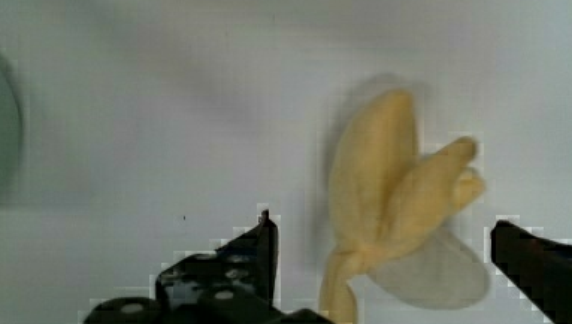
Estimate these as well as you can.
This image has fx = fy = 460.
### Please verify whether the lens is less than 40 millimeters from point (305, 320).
Nope.

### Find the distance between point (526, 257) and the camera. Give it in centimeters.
14.7

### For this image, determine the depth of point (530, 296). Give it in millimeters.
145

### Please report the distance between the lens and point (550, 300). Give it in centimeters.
13.5

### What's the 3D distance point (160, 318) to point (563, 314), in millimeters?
108

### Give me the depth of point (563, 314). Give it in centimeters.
12.8

